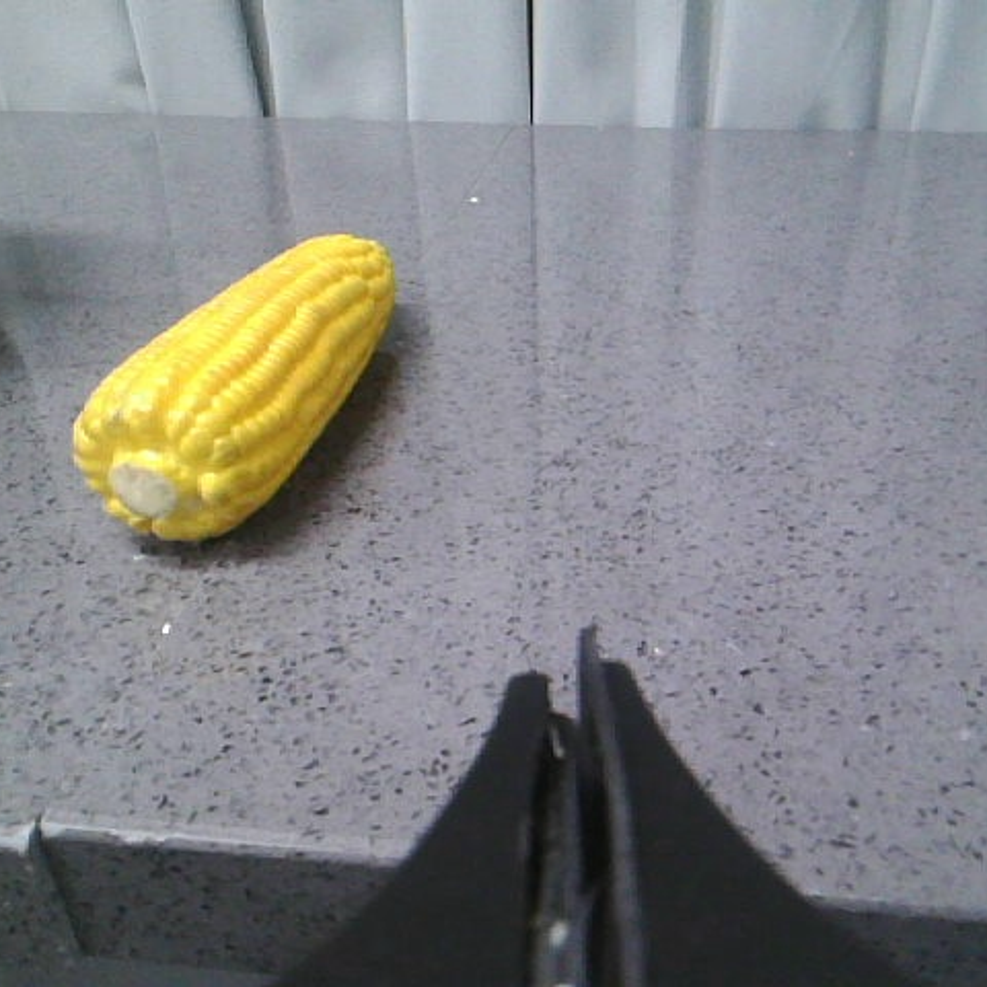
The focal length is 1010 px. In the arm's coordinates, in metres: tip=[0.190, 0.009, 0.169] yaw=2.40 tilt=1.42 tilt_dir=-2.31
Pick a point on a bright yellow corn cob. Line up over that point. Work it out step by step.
Bright yellow corn cob: at (241, 391)
Spot straight below the gripper: below the picture
Offset right in the picture: about -0.085 m
Offset up in the picture: about 0.150 m
Picture right, in the arm's axes = (cos(yaw), sin(yaw)) = (cos(2.40), sin(2.40)) = (-0.737, 0.675)
Picture up, in the arm's axes = (-sin(yaw), cos(yaw)) = (-0.675, -0.737)
Move = offset right * picture right + offset up * picture up = -0.085 * (-0.737, 0.675) + 0.150 * (-0.675, -0.737) = (-0.039, -0.168) m
Target = tip + move = (0.190, 0.009) + (-0.039, -0.168) = (0.151, -0.159) m
Length of the move = sqrt((-0.039)^2 + (-0.168)^2) = 0.172 m
Lined up to begin with (within 0.02 m)? 0.172 >= 0.02, so no
